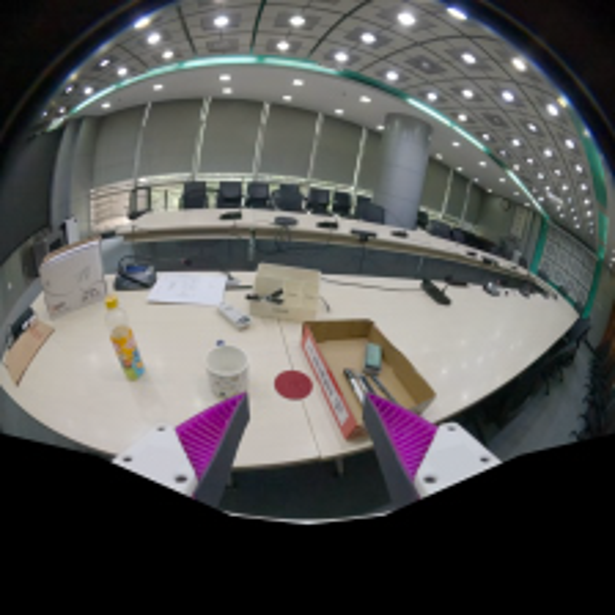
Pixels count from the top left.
(1) In this photo, does the spot at pixel (x=363, y=212) lie less than 800 centimeters from the point the shot was taken from? Answer yes or no.
Solution: Yes
(2) How far back from the lens is the open cardboard box, in centimeters?
Solution: 60
(3) Is the round red coaster-like disc less than 23 centimeters away from where the picture was taken? Answer yes or no.
Solution: No
(4) Point to the bottle, then give the depth in centimeters.
Solution: (x=124, y=347), 40 centimeters
